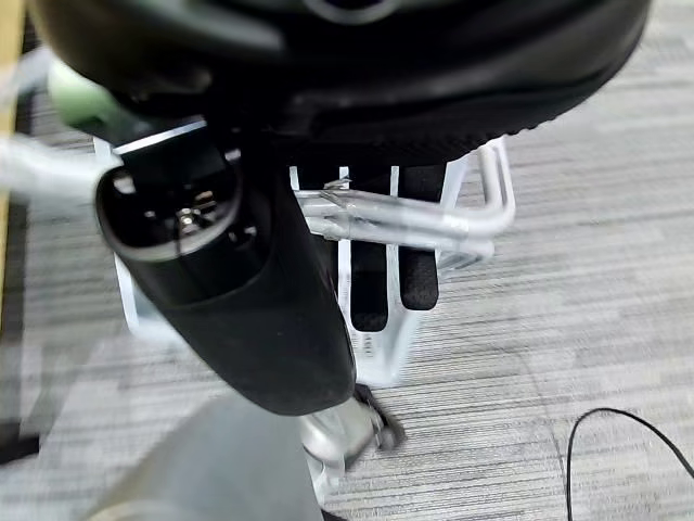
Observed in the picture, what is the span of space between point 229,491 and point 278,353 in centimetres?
11.7

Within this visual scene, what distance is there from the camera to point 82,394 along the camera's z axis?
2.015 ft

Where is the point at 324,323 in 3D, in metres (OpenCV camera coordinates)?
(-0.004, 0.011, 0.066)

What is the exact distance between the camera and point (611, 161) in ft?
2.174

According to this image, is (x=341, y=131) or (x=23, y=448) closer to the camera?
(x=341, y=131)

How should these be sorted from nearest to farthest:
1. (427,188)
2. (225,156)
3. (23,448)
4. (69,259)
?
(225,156), (427,188), (23,448), (69,259)

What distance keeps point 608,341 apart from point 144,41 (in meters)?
0.775

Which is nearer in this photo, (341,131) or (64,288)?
(341,131)

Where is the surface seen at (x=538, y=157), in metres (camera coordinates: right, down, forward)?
(0.395, -0.232, 0.671)

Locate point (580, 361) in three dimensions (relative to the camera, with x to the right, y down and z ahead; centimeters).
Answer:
(43.0, 16.6, 59.8)

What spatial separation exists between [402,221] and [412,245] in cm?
1.0

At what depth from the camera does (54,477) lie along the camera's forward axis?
590 millimetres

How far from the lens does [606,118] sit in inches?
26.75

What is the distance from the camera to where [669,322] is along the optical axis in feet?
1.976

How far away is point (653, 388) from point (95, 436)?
101.9 centimetres

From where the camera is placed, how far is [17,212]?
2.215ft

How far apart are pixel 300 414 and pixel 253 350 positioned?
0.032 m

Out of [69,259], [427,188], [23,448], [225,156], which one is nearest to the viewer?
[225,156]

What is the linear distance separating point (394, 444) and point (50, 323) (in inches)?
27.43

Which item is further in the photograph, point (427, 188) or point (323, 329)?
point (427, 188)

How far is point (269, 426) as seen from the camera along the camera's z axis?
19.6cm

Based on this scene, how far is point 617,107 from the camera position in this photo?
0.683 meters

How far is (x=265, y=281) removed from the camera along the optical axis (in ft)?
0.164
